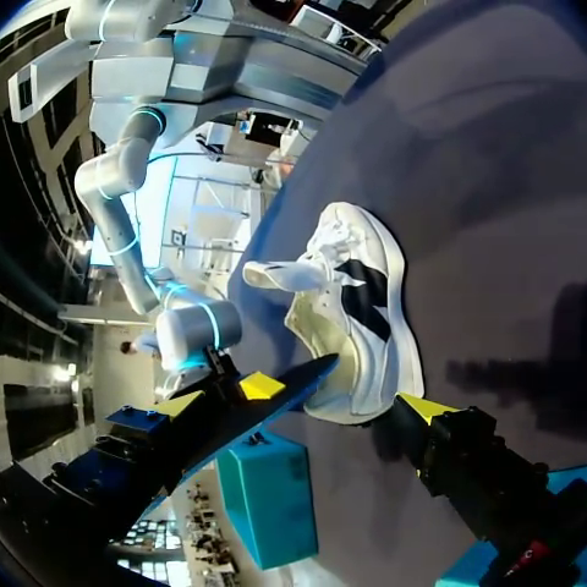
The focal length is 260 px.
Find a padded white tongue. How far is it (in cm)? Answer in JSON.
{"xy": [287, 275], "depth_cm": 24.2}
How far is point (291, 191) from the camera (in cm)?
59.5
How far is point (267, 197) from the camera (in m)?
3.190
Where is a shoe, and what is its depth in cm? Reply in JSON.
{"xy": [345, 281], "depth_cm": 27.1}
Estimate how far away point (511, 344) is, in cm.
16.6
